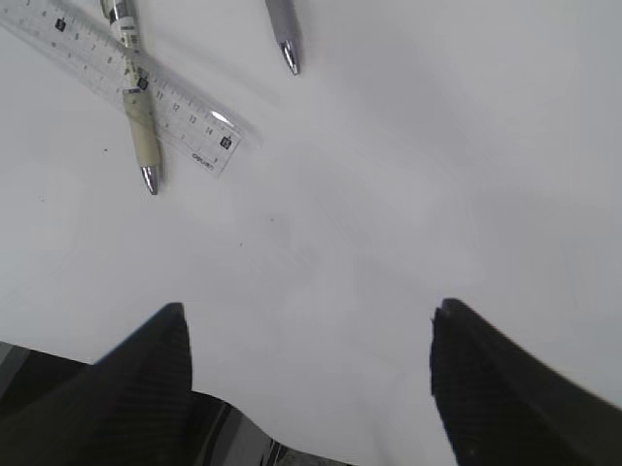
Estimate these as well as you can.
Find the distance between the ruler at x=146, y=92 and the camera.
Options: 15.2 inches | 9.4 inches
9.4 inches
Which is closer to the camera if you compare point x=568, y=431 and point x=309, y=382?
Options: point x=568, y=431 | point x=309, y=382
point x=568, y=431
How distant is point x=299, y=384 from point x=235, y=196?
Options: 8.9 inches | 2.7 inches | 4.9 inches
4.9 inches
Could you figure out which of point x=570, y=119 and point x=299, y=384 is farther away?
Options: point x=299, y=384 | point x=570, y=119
point x=299, y=384
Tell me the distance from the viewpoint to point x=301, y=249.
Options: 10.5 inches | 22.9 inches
10.5 inches
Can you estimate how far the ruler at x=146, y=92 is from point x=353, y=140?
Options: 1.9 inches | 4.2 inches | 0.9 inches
4.2 inches
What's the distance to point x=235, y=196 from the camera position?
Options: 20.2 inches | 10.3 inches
10.3 inches
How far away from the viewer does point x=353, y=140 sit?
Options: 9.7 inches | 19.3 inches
9.7 inches
